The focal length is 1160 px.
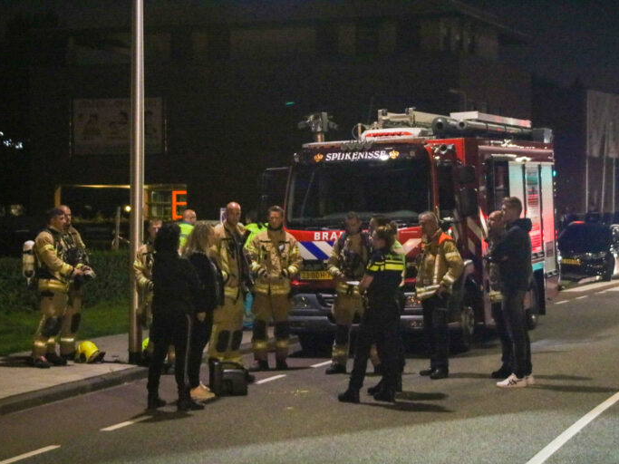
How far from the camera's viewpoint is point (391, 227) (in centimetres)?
1093

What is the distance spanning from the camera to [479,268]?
1525 cm

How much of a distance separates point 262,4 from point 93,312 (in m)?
32.8

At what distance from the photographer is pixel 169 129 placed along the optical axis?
169 feet

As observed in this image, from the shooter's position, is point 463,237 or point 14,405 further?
point 463,237

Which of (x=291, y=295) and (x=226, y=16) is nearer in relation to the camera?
(x=291, y=295)

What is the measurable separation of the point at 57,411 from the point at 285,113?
39.8 m

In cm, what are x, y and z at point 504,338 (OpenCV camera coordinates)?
(207, 113, 1233)

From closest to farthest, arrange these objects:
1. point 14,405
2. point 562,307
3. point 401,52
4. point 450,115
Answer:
point 14,405, point 450,115, point 562,307, point 401,52

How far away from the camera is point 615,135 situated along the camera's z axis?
209ft

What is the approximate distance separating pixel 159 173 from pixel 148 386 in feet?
137

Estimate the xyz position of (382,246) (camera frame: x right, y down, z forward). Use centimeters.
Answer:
(68, 13, 1079)

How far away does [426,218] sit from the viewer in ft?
40.5

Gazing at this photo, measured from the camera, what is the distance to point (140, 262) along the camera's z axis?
42.2 ft

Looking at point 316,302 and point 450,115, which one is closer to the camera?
point 316,302

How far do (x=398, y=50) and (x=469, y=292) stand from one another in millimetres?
35588

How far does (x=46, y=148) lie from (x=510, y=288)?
4392 cm

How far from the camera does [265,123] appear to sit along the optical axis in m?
50.3

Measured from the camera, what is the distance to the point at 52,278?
13190mm

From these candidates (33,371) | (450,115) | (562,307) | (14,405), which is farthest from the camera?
(562,307)

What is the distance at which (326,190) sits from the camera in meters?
14.9

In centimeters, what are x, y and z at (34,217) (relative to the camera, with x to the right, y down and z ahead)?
(-1238, -63, 5225)

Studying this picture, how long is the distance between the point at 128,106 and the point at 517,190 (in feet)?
115
